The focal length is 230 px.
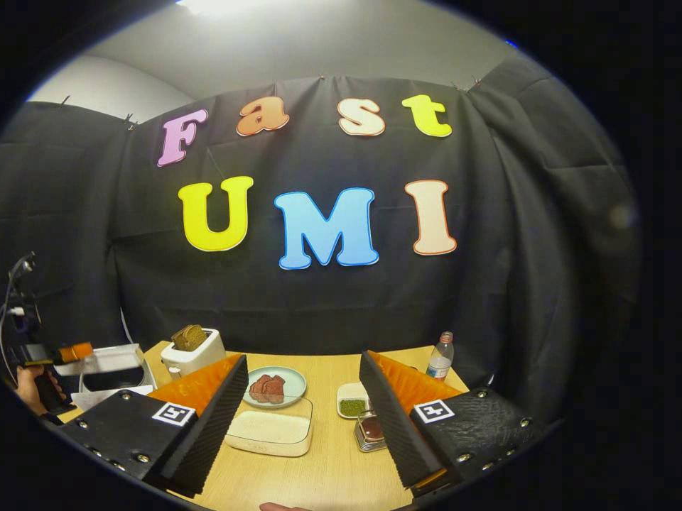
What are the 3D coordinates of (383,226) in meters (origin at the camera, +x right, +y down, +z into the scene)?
(0.151, -0.115, 0.779)

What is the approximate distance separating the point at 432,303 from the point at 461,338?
0.220 meters

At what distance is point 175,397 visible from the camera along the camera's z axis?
64mm

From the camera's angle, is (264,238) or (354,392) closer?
(354,392)

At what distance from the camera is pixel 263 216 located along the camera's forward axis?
2.435 feet

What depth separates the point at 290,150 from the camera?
744 millimetres

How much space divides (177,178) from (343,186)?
66.2cm

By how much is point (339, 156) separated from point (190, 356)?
2.821 feet

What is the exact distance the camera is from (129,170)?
2.017ft

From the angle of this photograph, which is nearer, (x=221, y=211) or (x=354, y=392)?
(x=354, y=392)

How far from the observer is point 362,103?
0.772 meters

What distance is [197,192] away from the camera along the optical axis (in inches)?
27.87

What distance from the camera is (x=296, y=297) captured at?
2.494 feet

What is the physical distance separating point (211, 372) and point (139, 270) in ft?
3.199

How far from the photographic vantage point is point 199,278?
28.56 inches

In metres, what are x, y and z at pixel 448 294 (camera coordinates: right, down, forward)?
(0.417, 0.162, 0.796)

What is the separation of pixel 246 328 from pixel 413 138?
42.06 inches

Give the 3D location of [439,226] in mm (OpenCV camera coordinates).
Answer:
(368, -123, 787)

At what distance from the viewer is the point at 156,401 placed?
0.051m

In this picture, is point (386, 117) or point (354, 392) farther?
point (386, 117)

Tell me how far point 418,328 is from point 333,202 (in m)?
0.607
